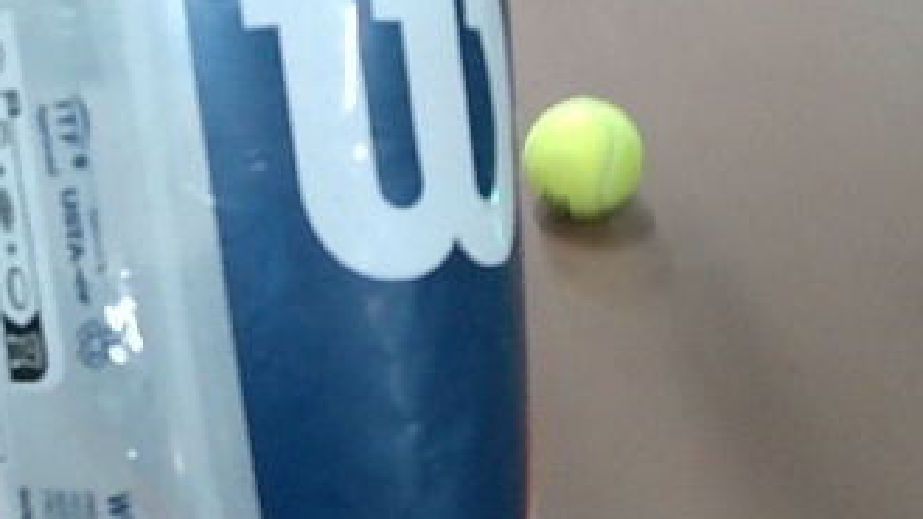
If someone wrongly assumed the tennis ball and the white logo were equally far from the camera, would they overestimate or underestimate how big the tennis ball is compared with the white logo?
underestimate
If your eyes travel down the frame, which of the tennis ball or the white logo is the final one they meet?
the white logo
Would the left-right distance between the white logo and the tennis ball start shrinking if the white logo rolled toward the left of the picture?
no
